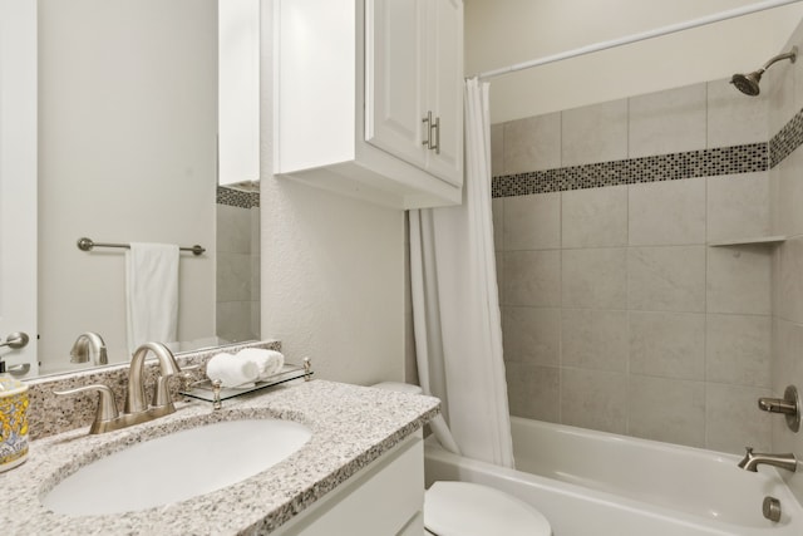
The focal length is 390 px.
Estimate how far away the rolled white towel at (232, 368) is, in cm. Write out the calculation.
Edge pixels: (205, 367), (259, 374)
Real size ≈ 11.6 cm
Size in the image = √((259 - 205)² + (374 - 367)²) = 54 px
Depth = focal length × real size / size in the image = 390 × 11.6 / 54 = 83.8 cm
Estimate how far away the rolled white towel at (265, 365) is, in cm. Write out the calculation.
Edge pixels: (237, 355), (284, 355)
Real size ≈ 10.8 cm
Size in the image = 284 - 237 = 47 px
Depth = focal length × real size / size in the image = 390 × 10.8 / 47 = 89.6 cm
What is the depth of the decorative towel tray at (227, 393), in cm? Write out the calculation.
Edge pixels: (184, 396), (313, 371)
Real size ≈ 29.5 cm
Size in the image = √((313 - 184)² + (396 - 371)²) = 131 px
Depth = focal length × real size / size in the image = 390 × 29.5 / 131 = 87.8 cm
